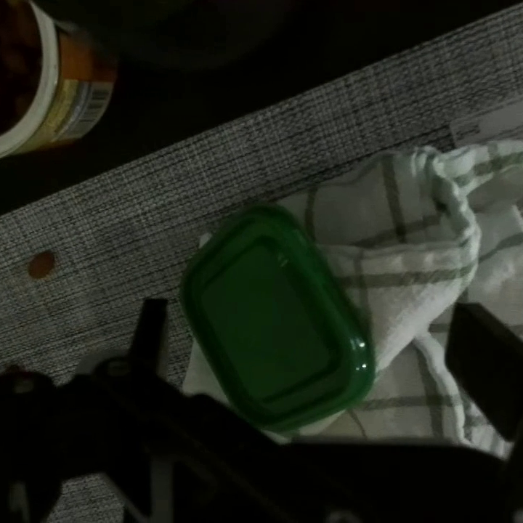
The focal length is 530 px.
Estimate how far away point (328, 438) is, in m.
0.226
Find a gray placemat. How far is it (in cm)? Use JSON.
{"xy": [120, 226], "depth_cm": 27.2}
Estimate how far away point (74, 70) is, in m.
0.208
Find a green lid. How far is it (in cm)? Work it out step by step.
Pixel: (272, 317)
Endpoints: (220, 229), (326, 415)
Size in the image = sqrt((326 - 220)^2 + (415 - 229)^2) = 214 px
Actual size: about 8.8 cm
Depth = focal length * actual size / size in the image = 530 * 8.8 / 214 = 21.8 cm
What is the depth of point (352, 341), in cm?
19.2
